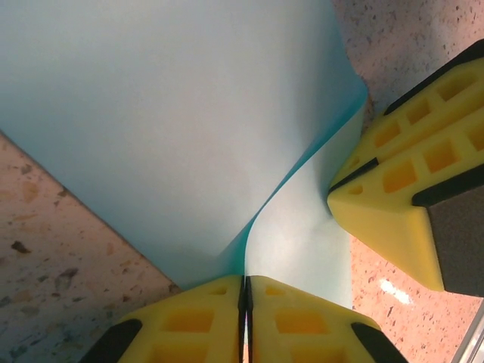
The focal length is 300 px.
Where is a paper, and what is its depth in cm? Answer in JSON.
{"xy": [170, 111], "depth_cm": 7.6}
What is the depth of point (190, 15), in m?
0.075
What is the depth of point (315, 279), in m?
0.113
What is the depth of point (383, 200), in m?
0.083
